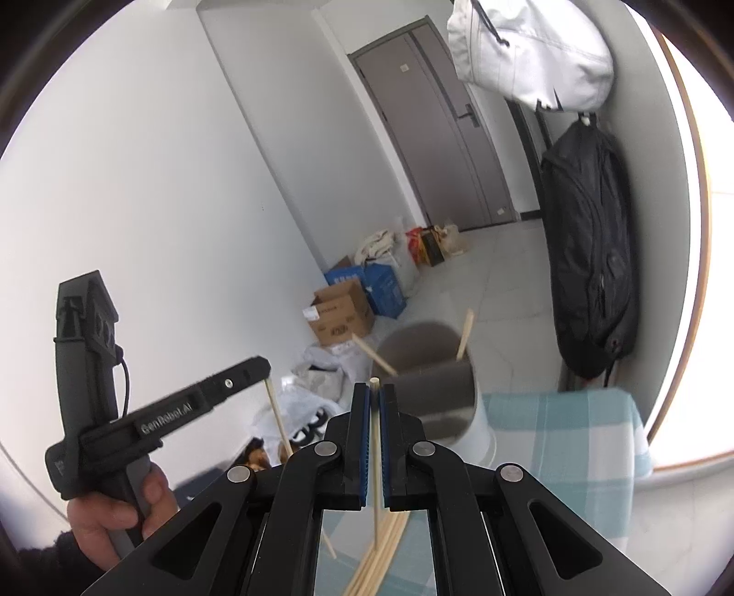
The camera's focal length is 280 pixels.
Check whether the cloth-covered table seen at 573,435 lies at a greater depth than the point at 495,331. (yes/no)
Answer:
no
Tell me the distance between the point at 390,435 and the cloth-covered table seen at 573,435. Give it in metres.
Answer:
0.311 metres
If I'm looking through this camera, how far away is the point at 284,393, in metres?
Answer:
1.084 metres
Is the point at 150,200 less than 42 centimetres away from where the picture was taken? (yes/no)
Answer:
no
